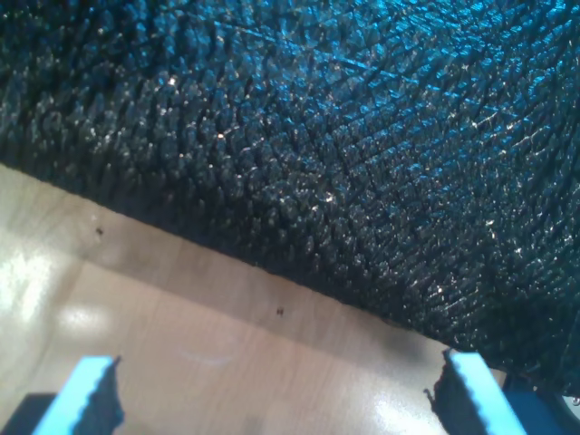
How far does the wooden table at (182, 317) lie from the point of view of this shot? 31.4 cm
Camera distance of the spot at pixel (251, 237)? 23.0 cm
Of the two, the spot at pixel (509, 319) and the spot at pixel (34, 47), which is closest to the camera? the spot at pixel (34, 47)
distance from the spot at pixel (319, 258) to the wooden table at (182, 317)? 11.3 cm
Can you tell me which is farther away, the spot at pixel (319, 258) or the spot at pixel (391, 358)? the spot at pixel (391, 358)
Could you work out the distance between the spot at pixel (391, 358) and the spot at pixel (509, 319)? 10.4 cm
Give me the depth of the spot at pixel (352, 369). 34.4 cm
